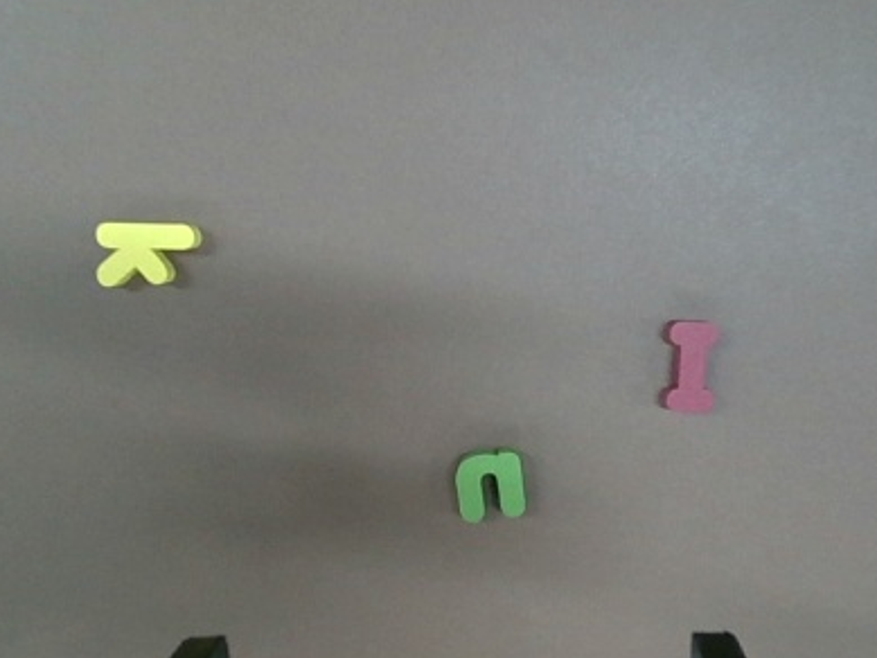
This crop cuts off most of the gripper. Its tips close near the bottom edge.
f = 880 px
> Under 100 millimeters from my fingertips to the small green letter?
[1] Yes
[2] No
[2]
